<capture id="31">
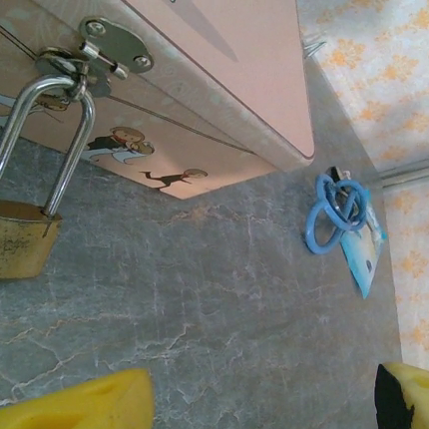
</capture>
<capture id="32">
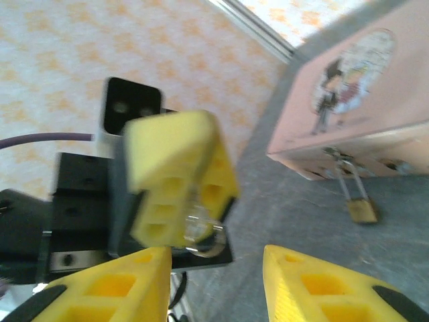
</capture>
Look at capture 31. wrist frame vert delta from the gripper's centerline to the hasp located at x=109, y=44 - 74 mm up
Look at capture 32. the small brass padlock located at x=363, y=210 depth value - 288 mm
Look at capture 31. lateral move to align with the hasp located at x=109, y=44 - 44 mm to the left
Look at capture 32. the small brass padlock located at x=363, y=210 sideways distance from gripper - 161 mm to the right
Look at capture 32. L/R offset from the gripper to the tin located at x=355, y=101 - 150 mm to the right
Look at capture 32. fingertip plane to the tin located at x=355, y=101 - 214 mm
